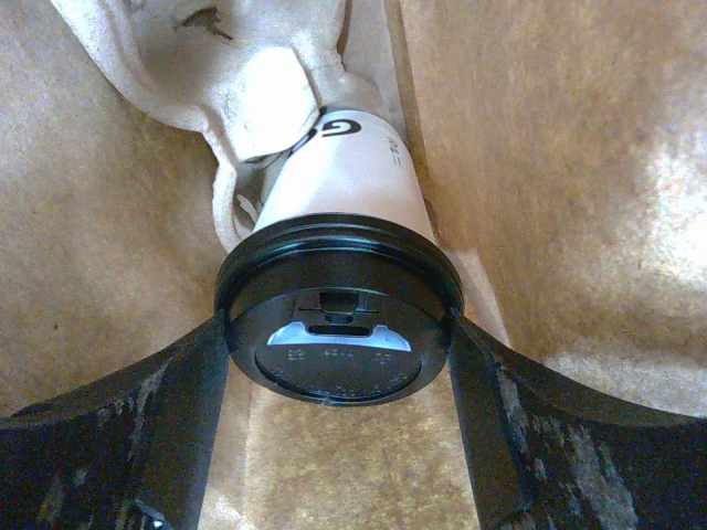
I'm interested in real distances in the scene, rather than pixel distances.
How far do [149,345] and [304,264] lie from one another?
0.068m

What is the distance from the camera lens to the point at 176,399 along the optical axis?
0.330ft

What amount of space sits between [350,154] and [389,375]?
92mm

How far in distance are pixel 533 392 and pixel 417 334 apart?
0.054 m

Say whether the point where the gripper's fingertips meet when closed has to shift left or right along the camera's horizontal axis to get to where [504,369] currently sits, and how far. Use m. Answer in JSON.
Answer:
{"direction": "right", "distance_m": 0.038}

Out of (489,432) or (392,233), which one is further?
(392,233)

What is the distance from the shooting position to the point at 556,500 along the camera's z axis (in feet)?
0.228

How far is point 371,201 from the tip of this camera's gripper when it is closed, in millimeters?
45

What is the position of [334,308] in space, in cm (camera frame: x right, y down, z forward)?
(-0.6, 1.2, 12.5)

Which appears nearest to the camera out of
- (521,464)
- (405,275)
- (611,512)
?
(611,512)

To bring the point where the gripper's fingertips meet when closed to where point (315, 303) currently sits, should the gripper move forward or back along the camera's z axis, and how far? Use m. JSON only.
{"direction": "back", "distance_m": 0.025}

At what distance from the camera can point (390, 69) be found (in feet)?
0.720

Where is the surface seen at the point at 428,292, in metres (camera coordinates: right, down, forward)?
(0.022, 0.008, 0.132)

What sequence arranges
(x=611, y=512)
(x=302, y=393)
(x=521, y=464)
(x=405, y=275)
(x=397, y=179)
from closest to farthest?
(x=611, y=512) → (x=521, y=464) → (x=405, y=275) → (x=302, y=393) → (x=397, y=179)

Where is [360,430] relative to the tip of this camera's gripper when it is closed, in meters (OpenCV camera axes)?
(0.008, 0.048, 0.032)

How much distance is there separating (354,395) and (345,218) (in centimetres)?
6.5

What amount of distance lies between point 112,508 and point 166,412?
0.023m

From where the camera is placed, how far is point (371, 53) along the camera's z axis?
216 millimetres

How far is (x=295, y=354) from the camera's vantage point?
13.6 cm

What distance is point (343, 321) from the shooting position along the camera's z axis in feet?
0.420

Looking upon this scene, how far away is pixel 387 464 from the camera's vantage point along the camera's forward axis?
0.168 metres

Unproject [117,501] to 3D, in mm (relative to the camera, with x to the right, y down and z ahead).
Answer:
(-42, 42, 76)

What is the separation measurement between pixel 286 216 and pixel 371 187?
34 mm

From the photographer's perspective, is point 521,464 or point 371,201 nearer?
point 521,464

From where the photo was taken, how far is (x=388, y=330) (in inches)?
5.31

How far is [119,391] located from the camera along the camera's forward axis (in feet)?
0.274

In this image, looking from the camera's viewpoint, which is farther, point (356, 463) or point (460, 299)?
point (356, 463)
